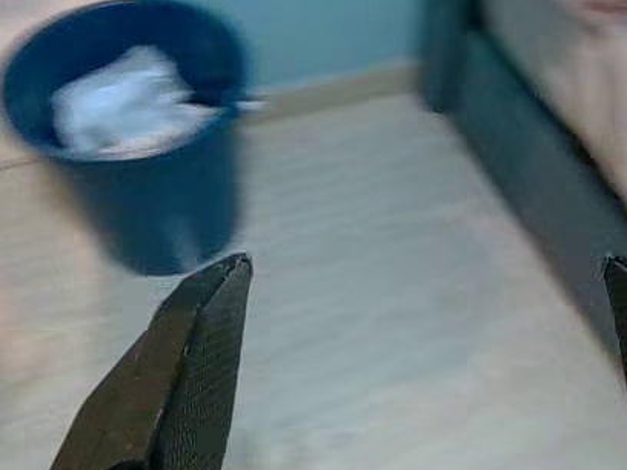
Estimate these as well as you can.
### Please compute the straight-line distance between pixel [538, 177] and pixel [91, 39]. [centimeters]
64.3

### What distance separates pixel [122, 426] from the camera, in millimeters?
72

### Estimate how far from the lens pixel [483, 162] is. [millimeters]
978

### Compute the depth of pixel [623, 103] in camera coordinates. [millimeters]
612

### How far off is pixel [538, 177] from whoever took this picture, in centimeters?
82.5

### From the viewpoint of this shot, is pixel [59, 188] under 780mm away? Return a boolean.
False

